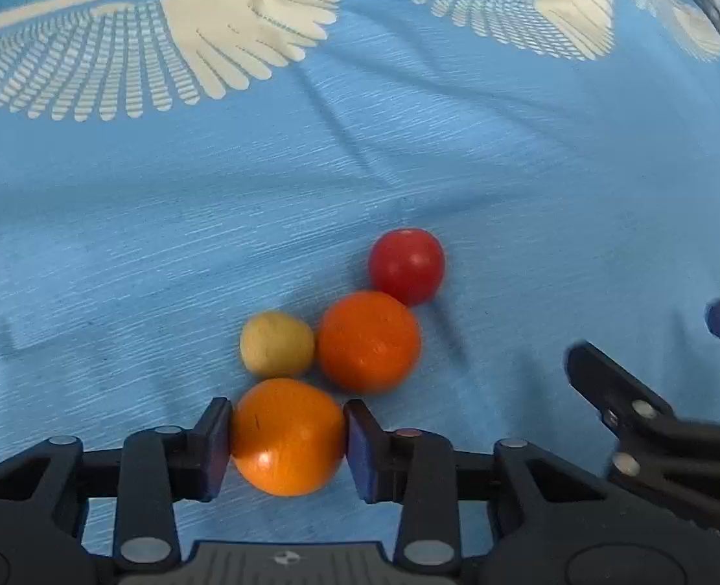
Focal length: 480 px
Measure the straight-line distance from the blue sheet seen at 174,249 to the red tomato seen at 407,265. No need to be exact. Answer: Estimated: 9 centimeters.
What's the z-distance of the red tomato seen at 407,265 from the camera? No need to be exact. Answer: That's 17 centimeters.
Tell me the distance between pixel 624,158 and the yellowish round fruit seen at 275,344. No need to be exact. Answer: The distance is about 24 centimeters.
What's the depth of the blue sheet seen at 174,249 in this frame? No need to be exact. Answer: It's roughly 18 centimeters from the lens.
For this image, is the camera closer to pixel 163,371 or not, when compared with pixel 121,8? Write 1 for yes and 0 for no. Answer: 1
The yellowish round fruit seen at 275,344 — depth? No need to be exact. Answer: Approximately 16 centimeters.
